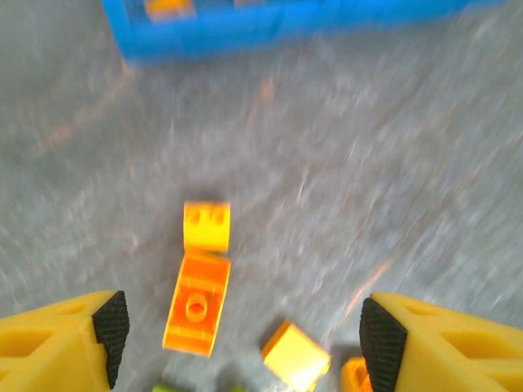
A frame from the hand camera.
If a card slides sideways across the lens and the small orange studded plastic brick located at 291,355 is still visible after the orange lego located at 190,332 is hidden, which side did the card come from, right or left? Left
If the orange lego located at 190,332 drifted to the left in the image, would it gain clearance from the small orange studded plastic brick located at 291,355? Yes
